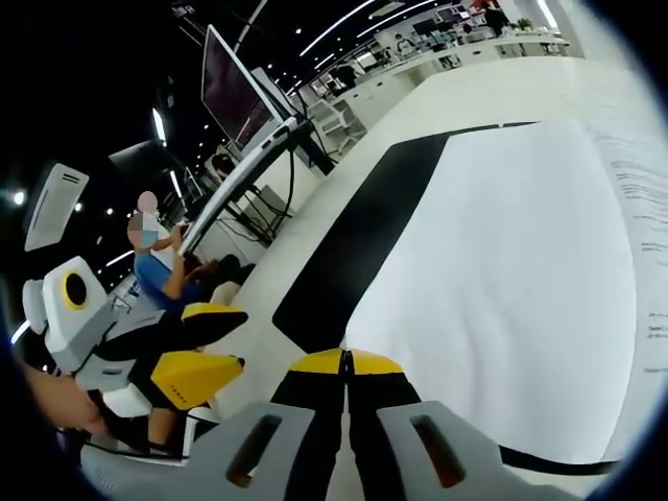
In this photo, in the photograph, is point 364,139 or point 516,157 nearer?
point 516,157

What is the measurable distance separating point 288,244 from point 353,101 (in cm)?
257.4

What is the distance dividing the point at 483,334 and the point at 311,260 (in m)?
0.19

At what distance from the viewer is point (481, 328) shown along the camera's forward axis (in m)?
0.10

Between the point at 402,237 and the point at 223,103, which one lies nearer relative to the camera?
the point at 402,237

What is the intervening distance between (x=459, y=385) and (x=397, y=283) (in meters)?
0.09

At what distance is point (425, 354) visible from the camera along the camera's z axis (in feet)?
0.36

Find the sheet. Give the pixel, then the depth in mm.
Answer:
(491, 271), 111 mm

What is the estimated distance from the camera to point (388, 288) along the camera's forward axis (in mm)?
157

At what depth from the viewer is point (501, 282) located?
0.10 m

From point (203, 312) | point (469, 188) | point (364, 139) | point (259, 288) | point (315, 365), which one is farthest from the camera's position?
point (364, 139)

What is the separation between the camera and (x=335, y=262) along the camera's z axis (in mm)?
218

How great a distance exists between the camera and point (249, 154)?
285mm

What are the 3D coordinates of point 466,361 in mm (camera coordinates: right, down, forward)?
(63, 54, 91)

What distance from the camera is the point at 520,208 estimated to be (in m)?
0.12

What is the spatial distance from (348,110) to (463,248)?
116.56 inches

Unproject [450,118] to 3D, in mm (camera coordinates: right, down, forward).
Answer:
(175, -223, 277)

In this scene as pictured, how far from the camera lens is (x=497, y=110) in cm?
21.4
